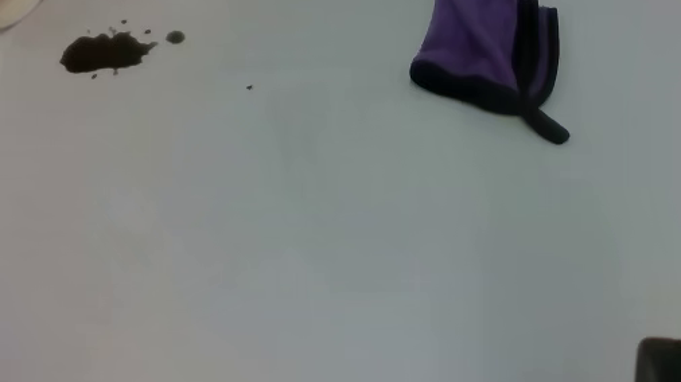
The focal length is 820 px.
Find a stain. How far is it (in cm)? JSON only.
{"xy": [102, 51], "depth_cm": 61.3}
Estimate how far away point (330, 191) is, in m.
0.553
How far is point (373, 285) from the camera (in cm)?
51.7
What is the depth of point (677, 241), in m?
0.537
